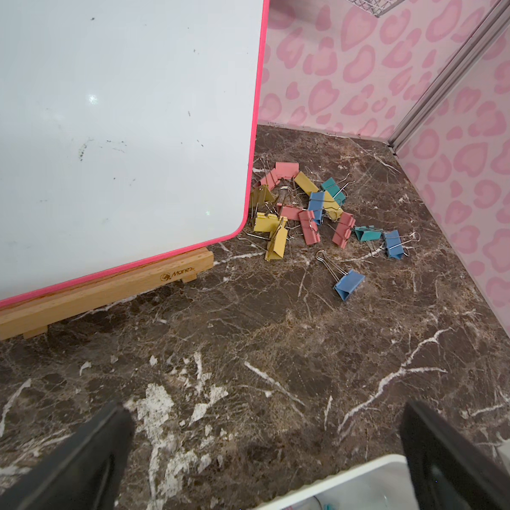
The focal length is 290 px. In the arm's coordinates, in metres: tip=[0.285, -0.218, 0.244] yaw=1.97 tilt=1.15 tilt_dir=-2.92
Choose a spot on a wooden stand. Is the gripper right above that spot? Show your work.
Wooden stand: at (97, 296)
Spot straight below the gripper: (176, 458)
Gap right in the picture ≈ -0.097 m
Gap up in the picture ≈ 0.108 m
Picture right, in the arm's axes = (cos(yaw), sin(yaw)) = (cos(1.97), sin(1.97)) = (-0.389, 0.921)
Picture up, in the arm's axes = (-sin(yaw), cos(yaw)) = (-0.921, -0.389)
Move = gap right × picture right + gap up × picture up = -0.097 × (-0.389, 0.921) + 0.108 × (-0.921, -0.389) = (-0.062, -0.131) m
Goal = tip + move = (0.285, -0.218) + (-0.062, -0.131) = (0.223, -0.349) m
Distance to move = √((-0.062)² + (-0.131)²) = 0.145 m
Lined up (within 0.02 m)? 0.145 ≥ 0.02, so no
